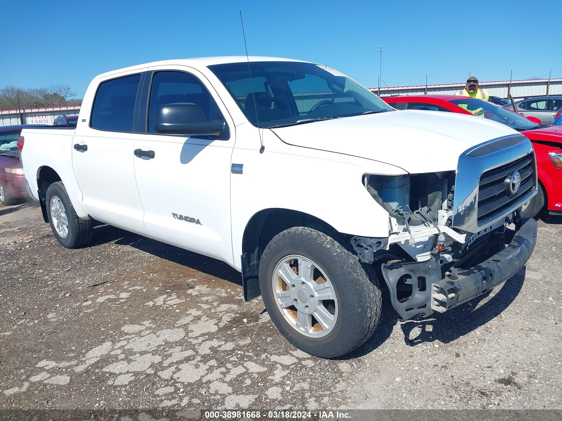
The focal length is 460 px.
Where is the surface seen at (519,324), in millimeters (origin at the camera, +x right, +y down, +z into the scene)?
(1756, 844, 3430)

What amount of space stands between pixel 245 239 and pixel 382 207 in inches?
45.5

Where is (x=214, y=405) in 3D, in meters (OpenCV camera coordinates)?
(-0.39, 1.14, 2.72)

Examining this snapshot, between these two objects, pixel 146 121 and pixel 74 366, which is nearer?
pixel 74 366

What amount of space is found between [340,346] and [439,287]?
74 centimetres

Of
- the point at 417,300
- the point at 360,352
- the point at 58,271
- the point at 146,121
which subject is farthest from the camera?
the point at 58,271

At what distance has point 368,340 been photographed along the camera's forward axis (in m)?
3.24

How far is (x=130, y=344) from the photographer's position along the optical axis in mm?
3508

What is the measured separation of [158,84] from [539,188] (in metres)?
4.34

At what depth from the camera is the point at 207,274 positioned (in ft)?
15.7

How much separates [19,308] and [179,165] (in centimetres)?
215

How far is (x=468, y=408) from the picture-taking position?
2557 millimetres

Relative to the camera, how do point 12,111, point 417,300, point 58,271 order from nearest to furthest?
point 417,300
point 58,271
point 12,111

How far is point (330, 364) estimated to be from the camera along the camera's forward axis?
121 inches

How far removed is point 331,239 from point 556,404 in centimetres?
152

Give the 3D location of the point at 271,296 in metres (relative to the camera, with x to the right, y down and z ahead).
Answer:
(-0.06, 0.60, 3.25)

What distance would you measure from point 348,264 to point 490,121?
1902 mm

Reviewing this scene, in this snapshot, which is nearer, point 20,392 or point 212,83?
point 20,392

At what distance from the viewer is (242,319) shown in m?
3.75

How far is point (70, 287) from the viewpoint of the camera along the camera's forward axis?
15.6 feet

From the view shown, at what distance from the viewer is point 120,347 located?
347 cm
